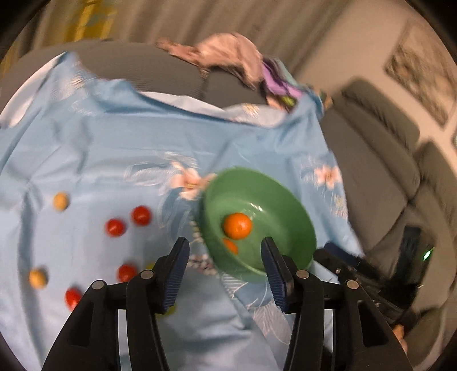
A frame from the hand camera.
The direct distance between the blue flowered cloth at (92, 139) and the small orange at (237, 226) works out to 35.3 centimetres.
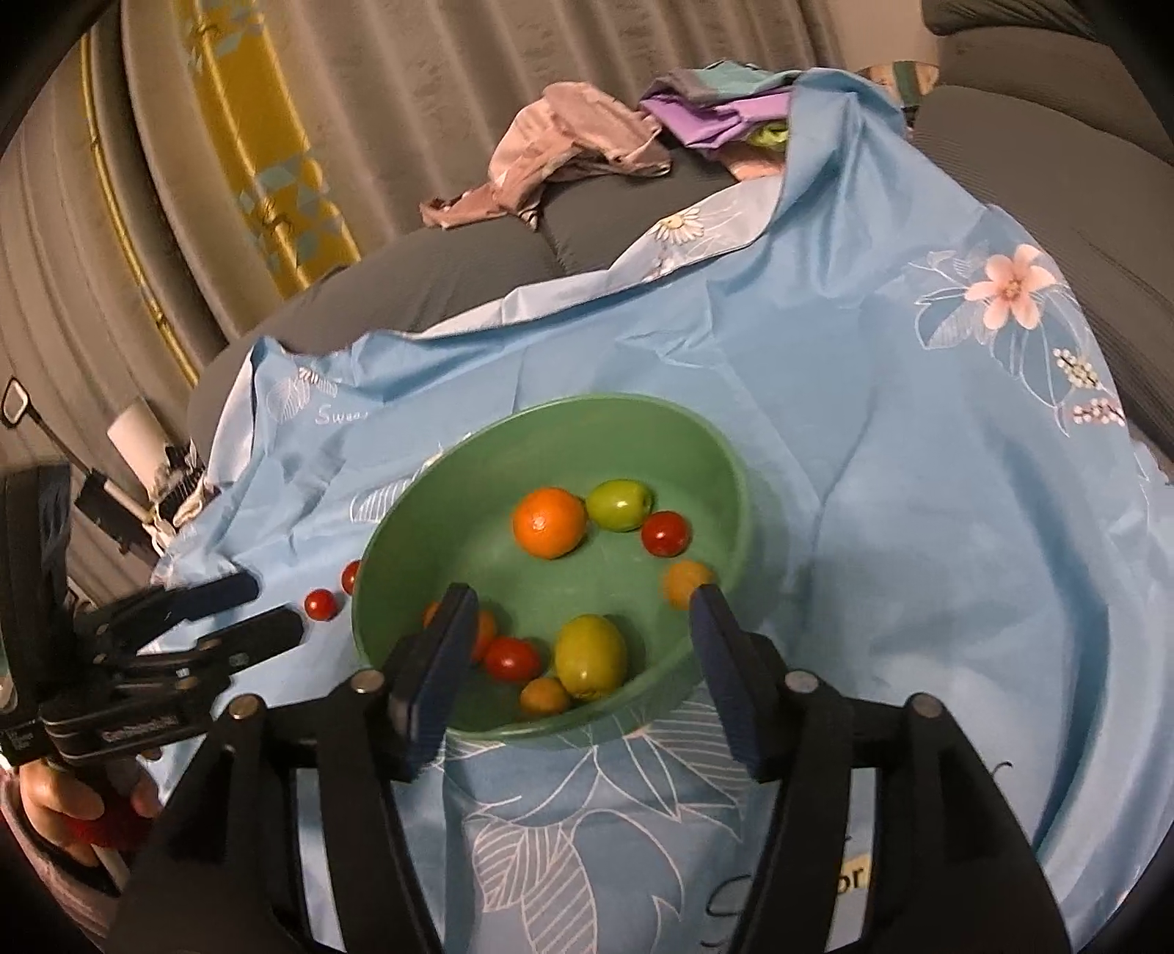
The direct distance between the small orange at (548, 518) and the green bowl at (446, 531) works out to 7.2 centimetres.
